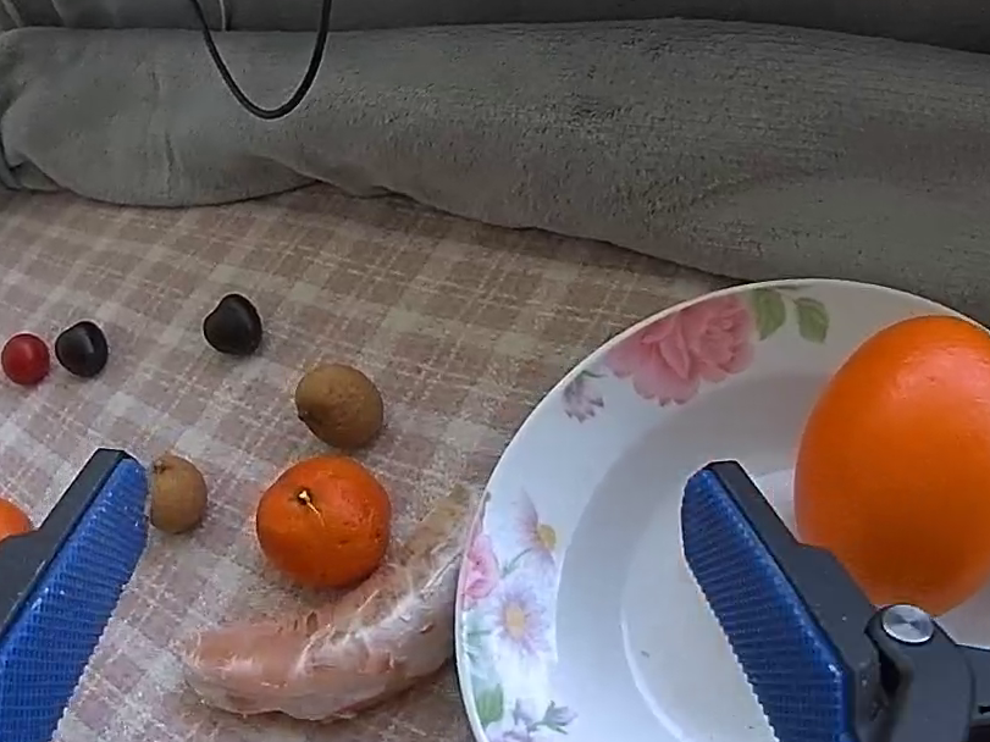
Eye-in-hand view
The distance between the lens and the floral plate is 155 millimeters.
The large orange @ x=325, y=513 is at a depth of 204 millimeters.
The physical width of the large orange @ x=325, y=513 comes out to 39 millimeters.
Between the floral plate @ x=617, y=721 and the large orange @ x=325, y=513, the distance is 99 millimeters.
